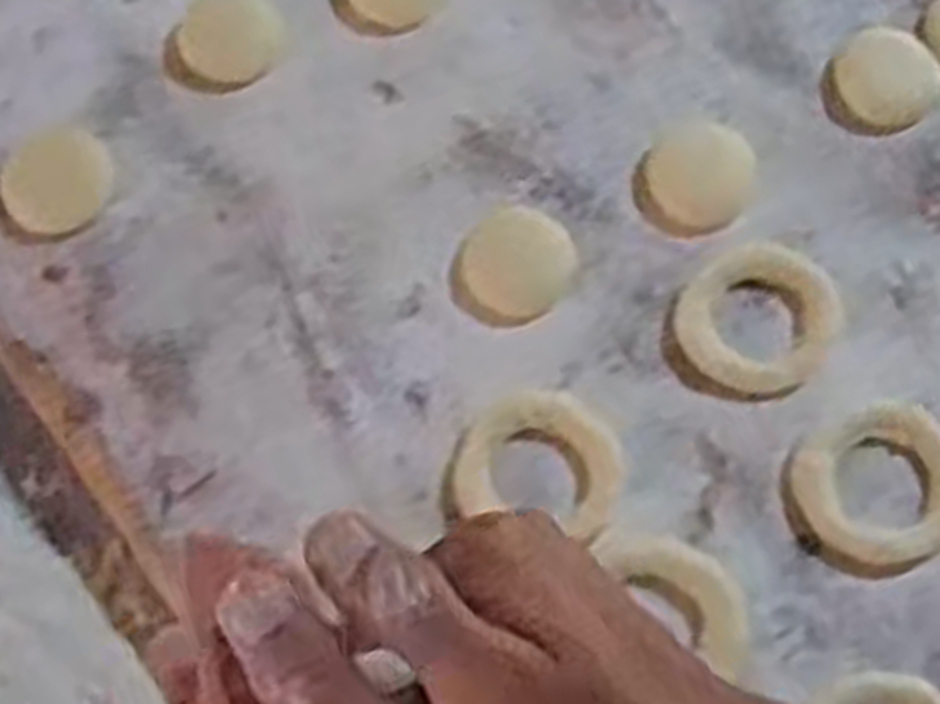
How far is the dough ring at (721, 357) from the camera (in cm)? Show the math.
Opposite edges: (669, 320), (842, 320)
Actual size ≈ 6.5 cm
Size in pixels = 842 − 669 = 173 px
Focal length ≈ 1460 px
Distance from the camera = focal length × actual size ÷ size in pixels = 1460 × 6.5 ÷ 173 = 54.9 cm
